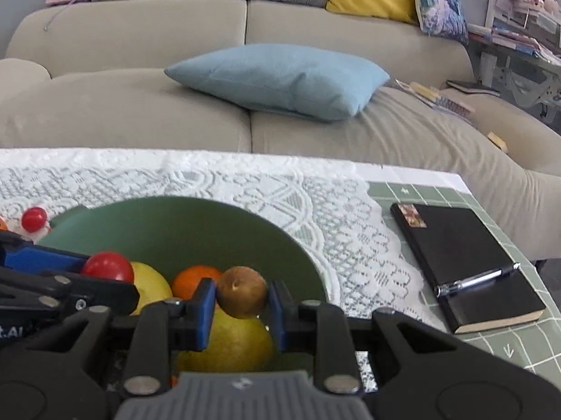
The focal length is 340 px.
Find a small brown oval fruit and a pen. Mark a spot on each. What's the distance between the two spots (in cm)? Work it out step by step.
Small brown oval fruit: at (241, 286), depth ≈ 13.2 cm
Pen: at (448, 289), depth ≈ 28.1 cm
Difference in the image plane ≈ 20.5 cm
Depth difference = 28.1 - 13.2 = 14.9 cm
Total distance = √(difference in the image plane² + depth difference²) = √(20.5² + 14.9²) = 25.3 cm
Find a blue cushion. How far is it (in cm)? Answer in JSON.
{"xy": [329, 86], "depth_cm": 61.7}
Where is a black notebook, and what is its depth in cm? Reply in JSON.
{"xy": [450, 244], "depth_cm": 35.0}
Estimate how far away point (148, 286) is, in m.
0.222
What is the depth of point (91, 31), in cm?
107.8
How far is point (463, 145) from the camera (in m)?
0.684
